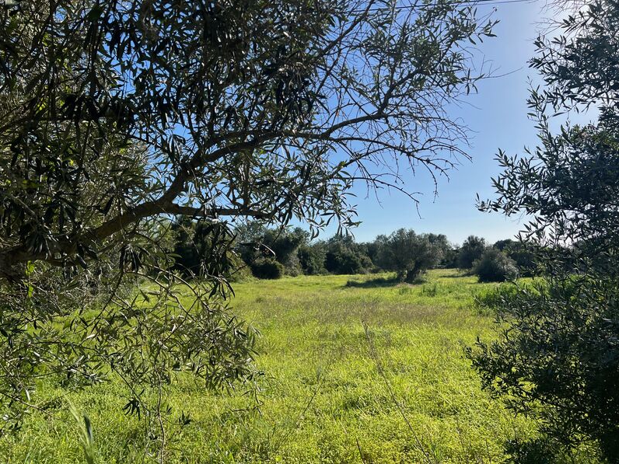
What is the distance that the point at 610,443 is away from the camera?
2943 mm

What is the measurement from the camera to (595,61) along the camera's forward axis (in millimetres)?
2624

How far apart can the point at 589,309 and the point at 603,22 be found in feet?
6.56

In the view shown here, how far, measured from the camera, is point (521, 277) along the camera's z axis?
348 centimetres

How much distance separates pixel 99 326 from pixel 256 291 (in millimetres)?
21763

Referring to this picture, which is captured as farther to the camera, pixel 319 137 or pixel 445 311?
pixel 445 311

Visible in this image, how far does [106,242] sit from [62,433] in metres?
3.61

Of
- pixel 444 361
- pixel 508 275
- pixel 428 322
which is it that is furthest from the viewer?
pixel 428 322

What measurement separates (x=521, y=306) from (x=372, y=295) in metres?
17.7

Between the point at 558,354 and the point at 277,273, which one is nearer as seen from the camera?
the point at 558,354

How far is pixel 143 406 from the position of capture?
2.22 metres

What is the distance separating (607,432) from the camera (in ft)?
9.85

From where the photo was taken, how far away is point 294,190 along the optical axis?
1839mm

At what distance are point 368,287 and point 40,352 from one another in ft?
88.1

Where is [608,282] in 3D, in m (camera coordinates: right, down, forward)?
(1.99, 0.34, 2.60)

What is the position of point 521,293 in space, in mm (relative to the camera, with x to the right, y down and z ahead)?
(1897, 550, 3502)

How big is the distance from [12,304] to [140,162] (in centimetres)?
117

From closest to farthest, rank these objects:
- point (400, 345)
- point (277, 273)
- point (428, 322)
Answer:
point (400, 345) < point (428, 322) < point (277, 273)

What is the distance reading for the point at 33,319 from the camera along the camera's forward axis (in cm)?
240

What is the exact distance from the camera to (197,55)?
191cm

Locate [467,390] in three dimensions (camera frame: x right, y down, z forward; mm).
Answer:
(2489, 2495, 6154)

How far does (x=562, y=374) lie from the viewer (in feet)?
10.2

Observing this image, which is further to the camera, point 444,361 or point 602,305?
point 444,361
